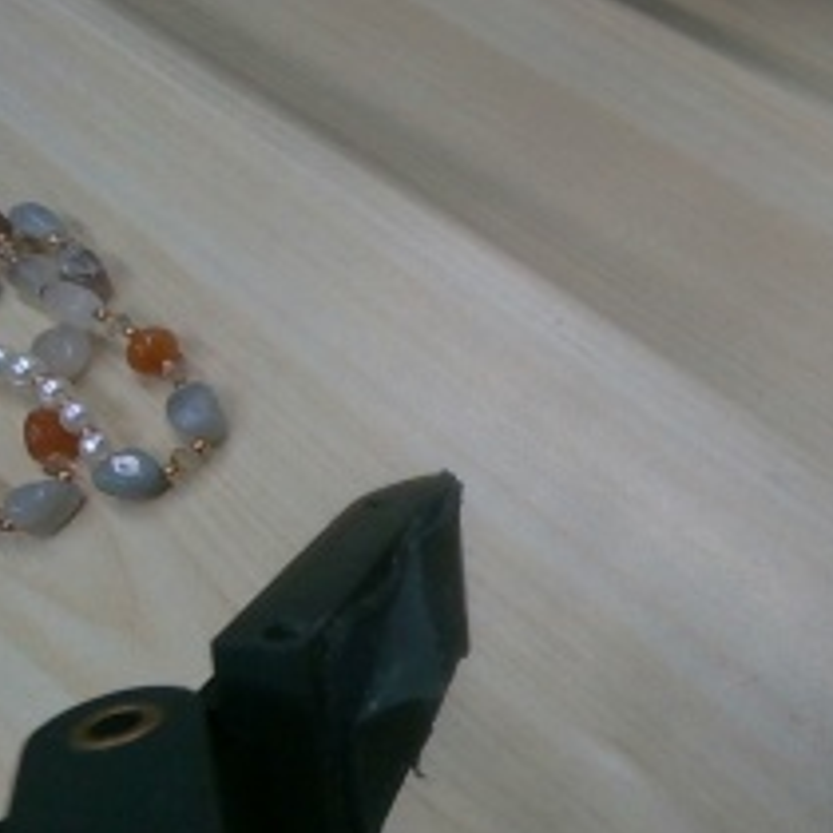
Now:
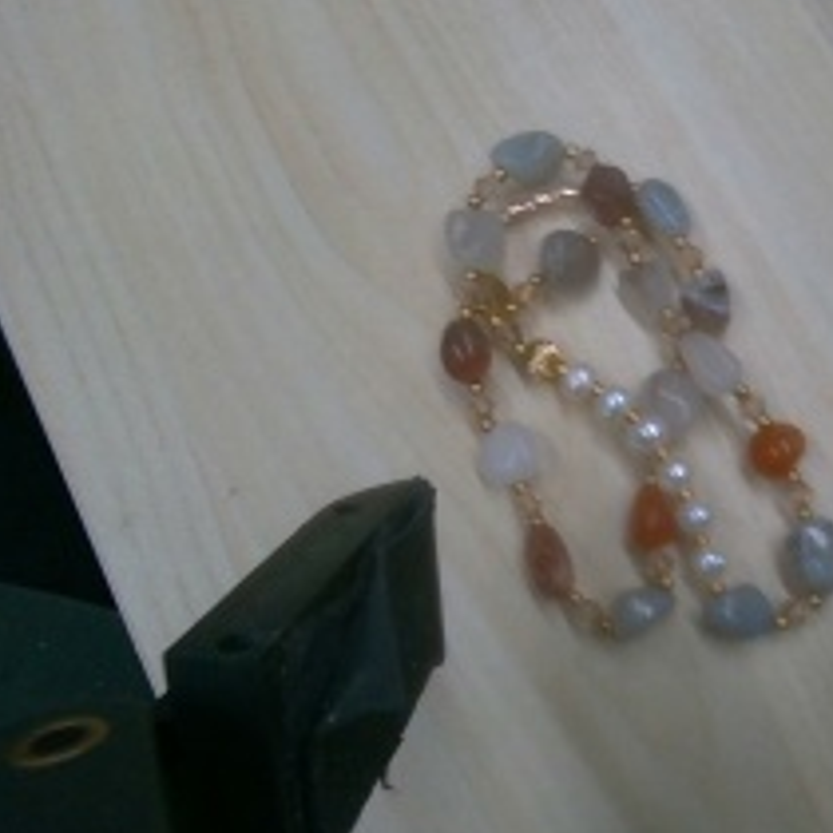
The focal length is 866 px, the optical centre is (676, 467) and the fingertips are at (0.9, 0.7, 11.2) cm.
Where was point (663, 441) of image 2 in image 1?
[40, 371]
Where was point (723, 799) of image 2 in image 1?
[149, 629]
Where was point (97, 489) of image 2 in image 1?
out of view
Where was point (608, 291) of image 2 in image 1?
[10, 298]
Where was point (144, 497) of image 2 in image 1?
out of view
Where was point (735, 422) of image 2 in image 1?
[115, 343]
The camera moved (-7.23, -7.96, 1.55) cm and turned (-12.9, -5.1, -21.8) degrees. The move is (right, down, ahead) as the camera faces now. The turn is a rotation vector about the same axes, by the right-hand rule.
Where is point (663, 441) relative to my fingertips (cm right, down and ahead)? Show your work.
Same point in image 1: (40, 371)
Lens distortion: small
Corrected for the turn = (40, 371) rotated by (12.9, 5.1, 21.8) degrees = (223, -45)
Shift in y = -45 − 441 = -486 px
Pixels from centre = -45 − 467 = -512 px
Depth = (focal length × move down − pixels from centre × move ahead) ÷ shift = (866 × (-7.96) − (-512) × 1.55) ÷ (-486) = (-6893.36 − (-793.6)) ÷ (-486) = -6099.76 ÷ (-486) = 12.6 cm
Right of the camera = (x − centre x) × depth ÷ focal length = (663 − 676) × 12.6 ÷ 866 = -0.2 cm
Down from the camera = (y − centre y) × depth ÷ focal length = (441 − 467) × 12.6 ÷ 866 = -0.4 cm
Offset = (right, down, depth) − fingertips = (-0.2, -0.4, 12.6) − (0.9, 0.7, 11.2) = (-1.1, -1.1, 1.4) cm
Would the fingertips close on that exact spot? no
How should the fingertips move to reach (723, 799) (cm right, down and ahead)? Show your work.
Same point in image 1: (149, 629)
Lens distortion: small
Corrected for the turn = (149, 629) rotated by (12.9, 5.1, 21.8) degrees = (259, 250)
Shift in y = 250 − 799 = -549 px
Pixels from centre = 250 − 467 = -217 px
Depth = (focal length × move down − pixels from centre × move ahead) ÷ shift = (866 × (-7.96) − (-217) × 1.55) ÷ (-549) = (-6893.36 − (-336.35)) ÷ (-549) = -6557.01 ÷ (-549) = 11.9 cm
Right of the camera = (x − centre x) × depth ÷ focal length = (723 − 676) × 11.9 ÷ 866 = 0.6 cm
Down from the camera = (y − centre y) × depth ÷ focal length = (799 − 467) × 11.9 ÷ 866 = 4.6 cm
Offset = (right, down, depth) − fingertips = (0.6, 4.6, 11.9) − (0.9, 0.7, 11.2) = (-0.3, 3.9, 0.7) cm
Would the fingertips close on that exact spot? no
